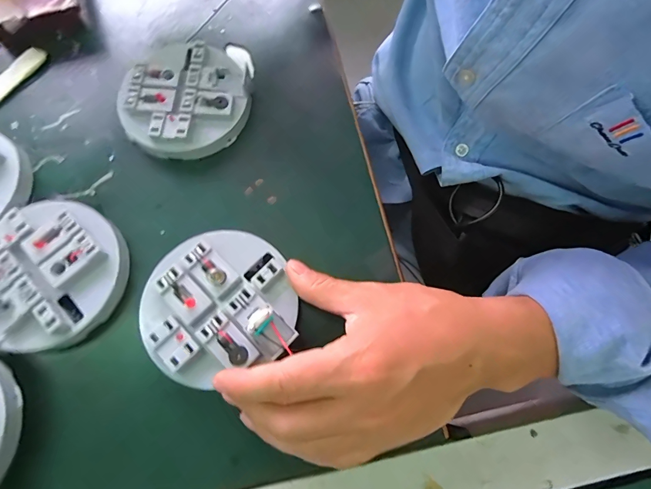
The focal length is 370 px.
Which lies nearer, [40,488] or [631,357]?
[631,357]

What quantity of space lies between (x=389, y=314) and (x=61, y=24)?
0.38 metres

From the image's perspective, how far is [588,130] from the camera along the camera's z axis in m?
0.19

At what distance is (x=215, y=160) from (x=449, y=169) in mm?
194

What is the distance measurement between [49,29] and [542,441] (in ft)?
1.67

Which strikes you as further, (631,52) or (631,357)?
(631,357)

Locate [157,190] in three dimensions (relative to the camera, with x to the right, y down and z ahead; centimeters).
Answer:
(-13.3, -4.3, 29.0)

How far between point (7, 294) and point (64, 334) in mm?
46

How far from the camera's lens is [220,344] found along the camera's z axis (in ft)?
0.76

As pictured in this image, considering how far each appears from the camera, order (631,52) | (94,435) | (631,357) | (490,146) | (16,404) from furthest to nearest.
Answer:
(490,146)
(94,435)
(16,404)
(631,357)
(631,52)

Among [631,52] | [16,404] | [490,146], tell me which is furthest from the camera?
[490,146]

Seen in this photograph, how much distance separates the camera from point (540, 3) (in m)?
0.17

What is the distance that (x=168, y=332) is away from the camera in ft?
0.76

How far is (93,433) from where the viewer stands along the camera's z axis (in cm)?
26.0

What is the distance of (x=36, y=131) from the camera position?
0.30 metres

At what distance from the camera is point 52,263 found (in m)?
0.25

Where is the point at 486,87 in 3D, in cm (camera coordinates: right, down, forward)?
(10.0, -9.7, 22.6)

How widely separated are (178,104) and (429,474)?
12.35 inches

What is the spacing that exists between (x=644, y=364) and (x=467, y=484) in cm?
12.2

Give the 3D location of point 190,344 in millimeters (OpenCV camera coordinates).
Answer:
(-85, 63, 230)

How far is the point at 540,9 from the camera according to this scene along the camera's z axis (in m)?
0.17

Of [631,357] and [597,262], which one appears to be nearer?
[631,357]

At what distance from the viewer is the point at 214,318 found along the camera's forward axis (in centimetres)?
23.6
